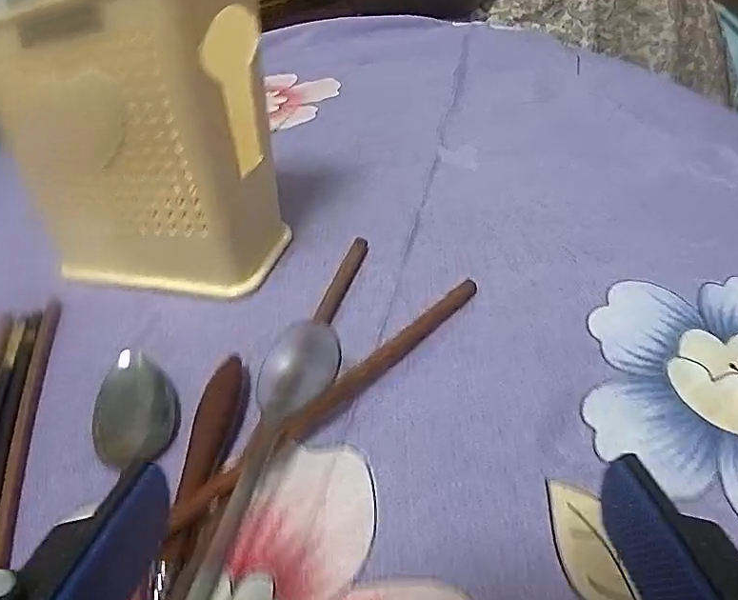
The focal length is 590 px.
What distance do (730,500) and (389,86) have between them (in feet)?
1.372

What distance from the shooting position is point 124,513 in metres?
0.085

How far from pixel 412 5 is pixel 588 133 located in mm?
471

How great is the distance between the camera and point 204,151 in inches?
9.12

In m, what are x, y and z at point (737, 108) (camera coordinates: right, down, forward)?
(0.582, -0.306, 0.760)

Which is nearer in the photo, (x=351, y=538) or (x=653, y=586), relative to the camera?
(x=653, y=586)

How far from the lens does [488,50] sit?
52.4 centimetres

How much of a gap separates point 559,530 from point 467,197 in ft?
0.676

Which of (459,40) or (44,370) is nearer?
(44,370)

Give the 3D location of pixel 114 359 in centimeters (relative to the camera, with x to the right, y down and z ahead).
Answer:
(-11.8, 2.7, 25.3)

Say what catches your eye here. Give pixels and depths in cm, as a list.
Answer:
- holder (135, 144): 23.6 cm

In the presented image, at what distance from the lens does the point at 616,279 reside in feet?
0.849

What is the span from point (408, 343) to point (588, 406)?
76mm

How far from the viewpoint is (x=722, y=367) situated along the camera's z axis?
0.210 m

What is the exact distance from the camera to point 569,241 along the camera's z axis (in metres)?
0.286

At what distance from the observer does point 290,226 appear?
32.5 cm

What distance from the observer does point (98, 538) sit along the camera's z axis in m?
0.077

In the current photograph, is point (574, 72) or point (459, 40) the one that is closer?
point (574, 72)
